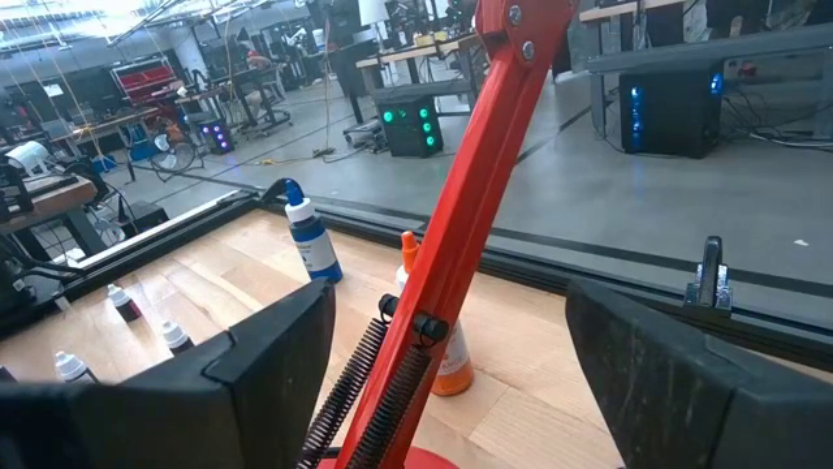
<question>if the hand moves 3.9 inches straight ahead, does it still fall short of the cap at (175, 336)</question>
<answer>Yes</answer>
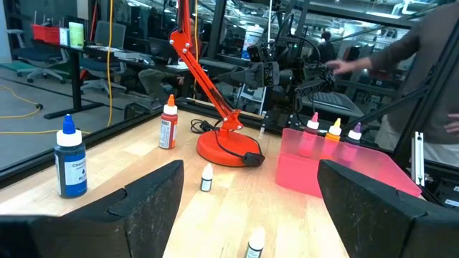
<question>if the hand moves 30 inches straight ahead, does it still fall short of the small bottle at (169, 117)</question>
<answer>No</answer>
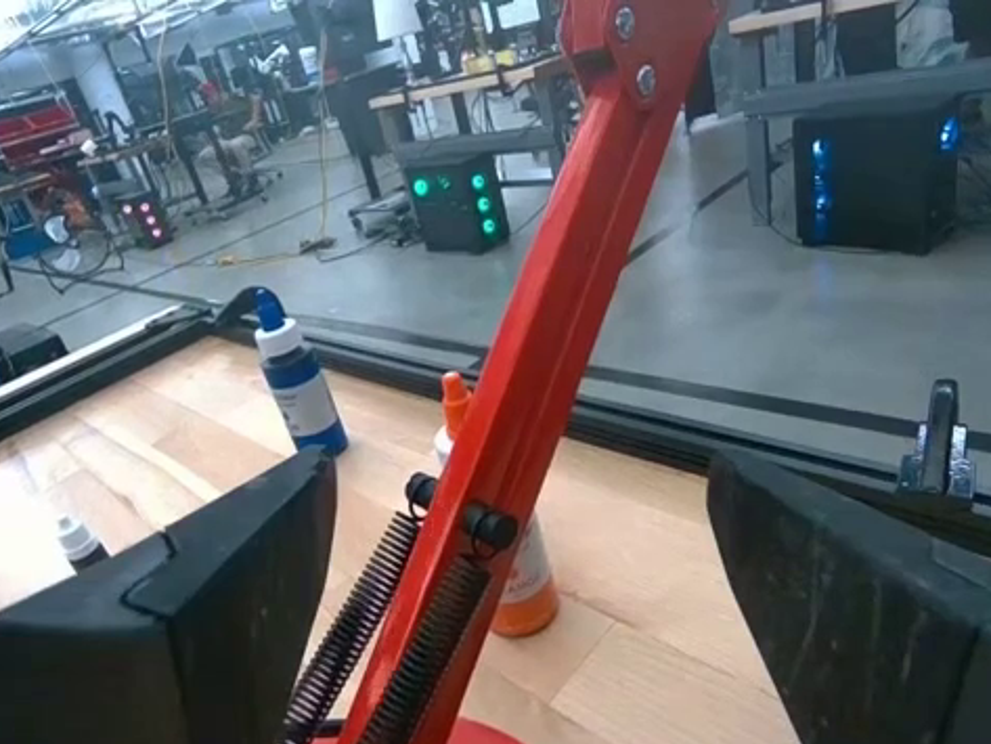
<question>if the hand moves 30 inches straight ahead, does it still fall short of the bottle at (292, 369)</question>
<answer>No</answer>
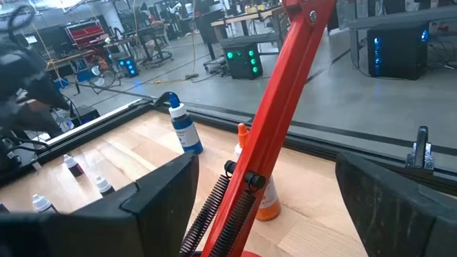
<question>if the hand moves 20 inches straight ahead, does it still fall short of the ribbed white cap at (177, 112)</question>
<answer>No</answer>
